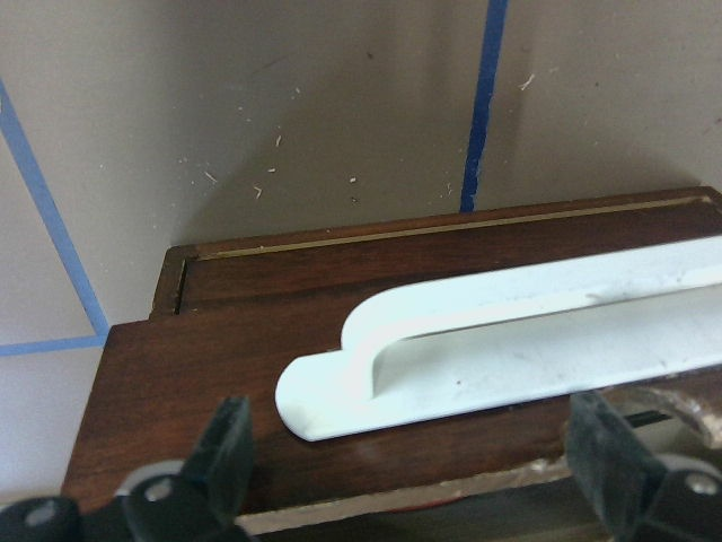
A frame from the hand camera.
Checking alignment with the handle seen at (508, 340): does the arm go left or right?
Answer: right
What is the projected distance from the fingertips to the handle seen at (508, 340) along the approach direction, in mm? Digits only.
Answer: 37
